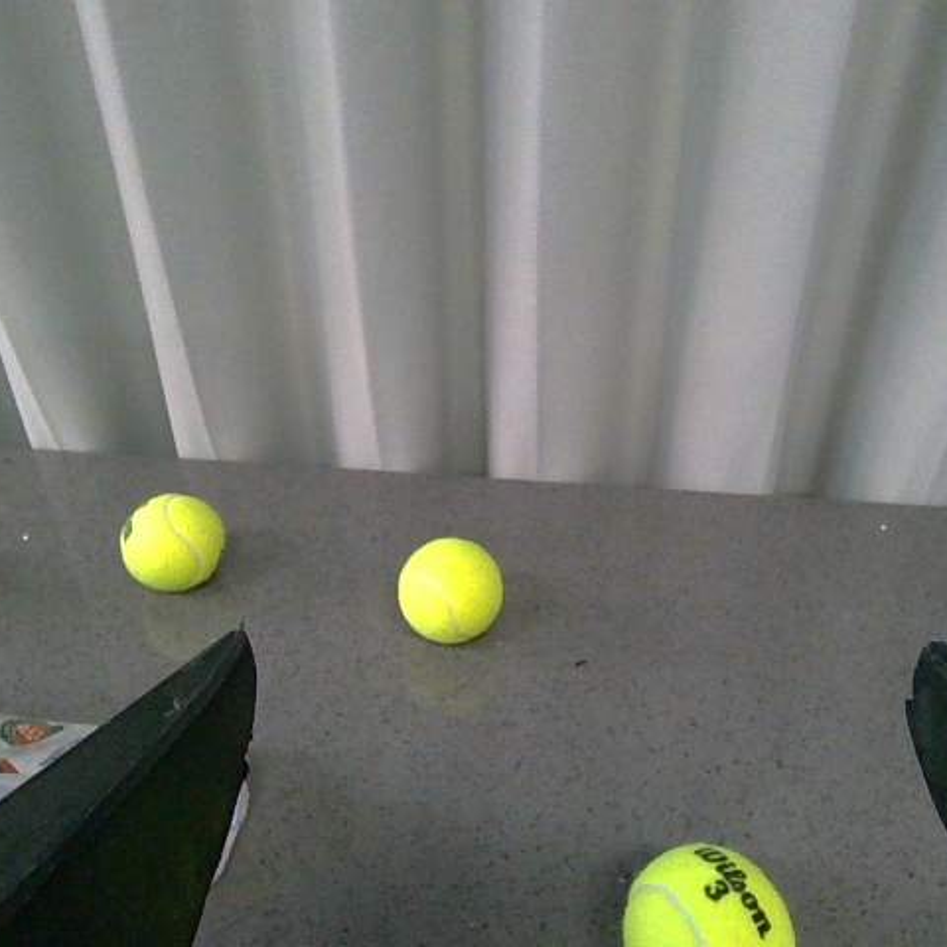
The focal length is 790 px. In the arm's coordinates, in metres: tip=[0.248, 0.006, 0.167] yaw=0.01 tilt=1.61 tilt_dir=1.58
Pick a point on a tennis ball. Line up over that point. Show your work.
Tennis ball: at (699, 896)
Spot straight below the gripper: below the picture
Offset right in the picture ~ 0.063 m
Offset up in the picture ~ 0.120 m
Picture right, in the arm's axes = (cos(yaw), sin(yaw)) = (cos(0.01), sin(0.01)) = (1.000, 0.010)
Picture up, in the arm's axes = (-sin(yaw), cos(yaw)) = (-0.010, 1.000)
Move = offset right * picture right + offset up * picture up = 0.063 * (1.000, 0.010) + 0.120 * (-0.010, 1.000) = (0.062, 0.121) m
New position = tip + move = (0.248, 0.006) + (0.062, 0.121) = (0.310, 0.127) m
Length of the move = sqrt(0.062**2 + 0.121**2) = 0.136 m
Lined up to begin with (within 0.02 m)? 0.136 >= 0.02, so no
